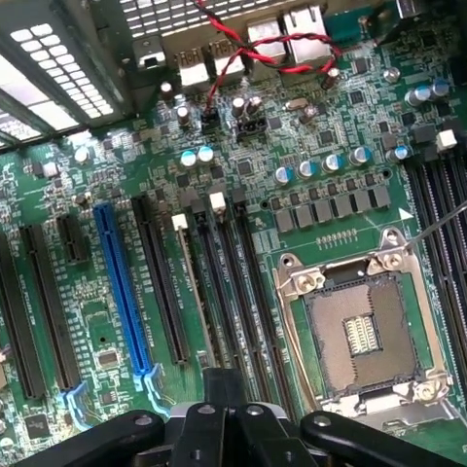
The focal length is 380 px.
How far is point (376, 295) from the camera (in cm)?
20.1
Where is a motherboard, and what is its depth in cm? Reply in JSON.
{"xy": [164, 245], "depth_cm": 20.7}
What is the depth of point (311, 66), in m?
0.182
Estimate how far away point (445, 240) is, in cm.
20.0
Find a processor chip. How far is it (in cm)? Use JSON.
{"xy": [365, 349], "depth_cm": 20.3}
